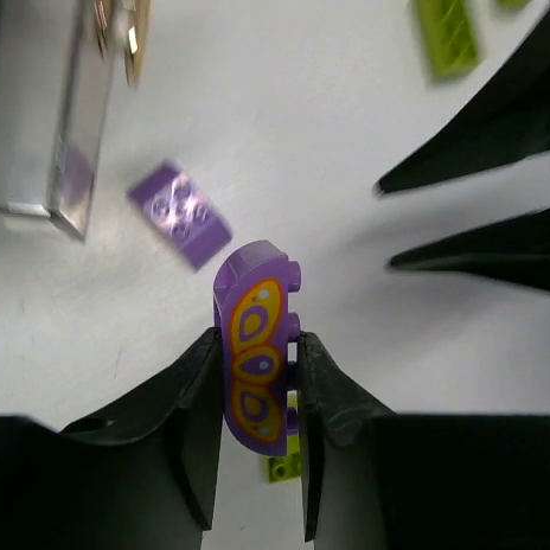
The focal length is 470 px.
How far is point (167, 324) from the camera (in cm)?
27.8
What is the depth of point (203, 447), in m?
0.10
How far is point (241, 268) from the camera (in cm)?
13.0
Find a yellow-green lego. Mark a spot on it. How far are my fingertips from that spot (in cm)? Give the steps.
Where the fingertips would meet: pixel (262, 341), depth ≈ 14.9 cm
Yellow-green lego: pixel (445, 52), depth ≈ 31.2 cm
Ahead = object depth - fingertip depth = 31.2 - 14.9 = 16.3 cm
Right of the fingertips ≈ 11.8 cm
Down from the fingertips ≈ -17.7 cm
Distance = √(ahead² + right² + down²) = √(16.3² + 11.8² + (-17.7)²) = 26.8 cm
